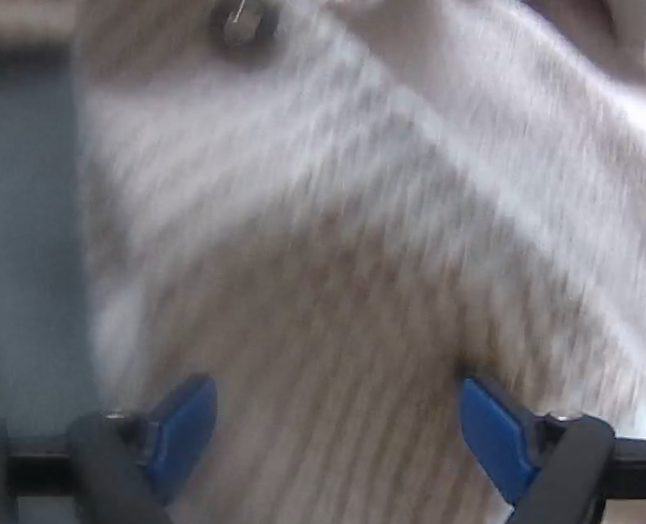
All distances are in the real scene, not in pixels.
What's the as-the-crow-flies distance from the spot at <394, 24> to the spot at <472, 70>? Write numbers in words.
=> Sixty-one millimetres
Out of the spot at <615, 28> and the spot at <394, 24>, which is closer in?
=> The spot at <394, 24>
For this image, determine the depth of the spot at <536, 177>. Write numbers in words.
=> Three hundred sixty millimetres
